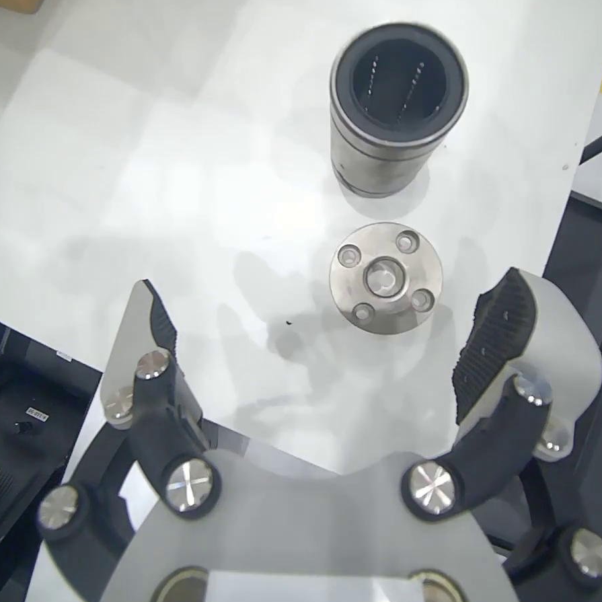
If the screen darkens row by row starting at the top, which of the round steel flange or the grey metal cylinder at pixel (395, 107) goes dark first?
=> The grey metal cylinder
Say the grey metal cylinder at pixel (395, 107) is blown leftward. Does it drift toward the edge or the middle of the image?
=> The middle
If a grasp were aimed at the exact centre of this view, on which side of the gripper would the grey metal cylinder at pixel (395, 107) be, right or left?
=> Right
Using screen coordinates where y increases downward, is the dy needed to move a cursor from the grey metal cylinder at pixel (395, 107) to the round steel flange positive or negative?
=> Positive
